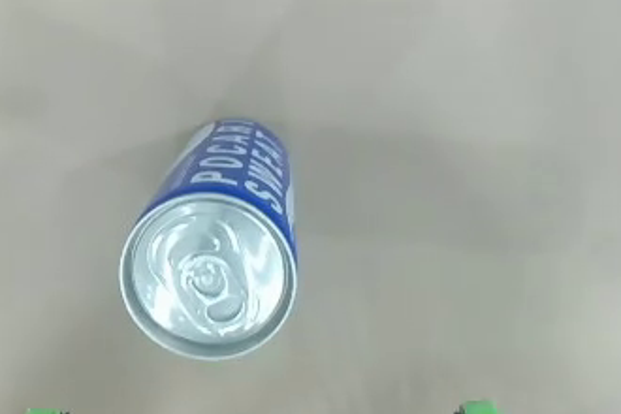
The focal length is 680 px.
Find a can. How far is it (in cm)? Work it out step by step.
Location: (211, 247)
Endpoints: (127, 238), (294, 238)
Apparent size = 294 − 127 = 167 px
Real size ≈ 4.8 cm
Distance = focal length × real size ÷ apparent size = 680 × 4.8 ÷ 167 = 19.5 cm
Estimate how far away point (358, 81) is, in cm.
30.1
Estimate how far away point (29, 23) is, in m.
0.303
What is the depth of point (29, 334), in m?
0.358
